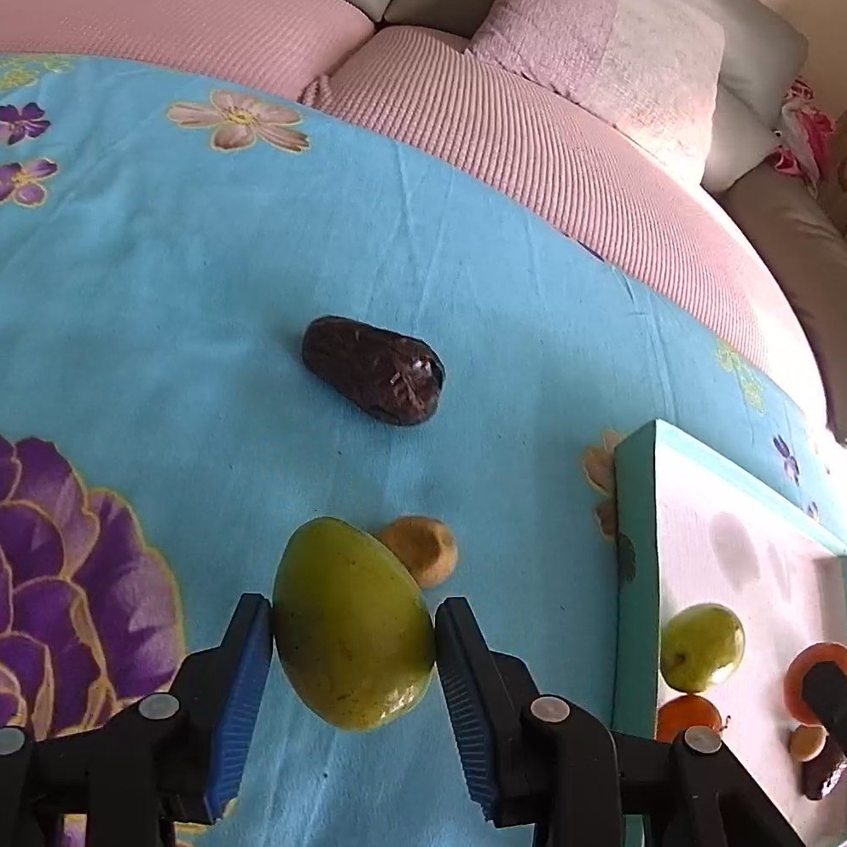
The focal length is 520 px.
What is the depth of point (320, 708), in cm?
11.2
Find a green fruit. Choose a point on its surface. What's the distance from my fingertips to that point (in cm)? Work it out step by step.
Where the fingertips would meet: at (347, 607), depth ≈ 13.1 cm
Green fruit: at (350, 617), depth ≈ 11.0 cm
Ahead = object depth - fingertip depth = 11.0 - 13.1 = -2.1 cm
Right of the fingertips ≈ 0.1 cm
Down from the fingertips ≈ -0.3 cm
Total distance = √(ahead² + right² + down²) = √((-2.1)² + 0.1² + (-0.3)²) = 2.1 cm
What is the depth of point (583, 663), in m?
0.184
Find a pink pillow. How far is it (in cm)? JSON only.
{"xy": [620, 60], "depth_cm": 47.4}
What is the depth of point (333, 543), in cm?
12.1
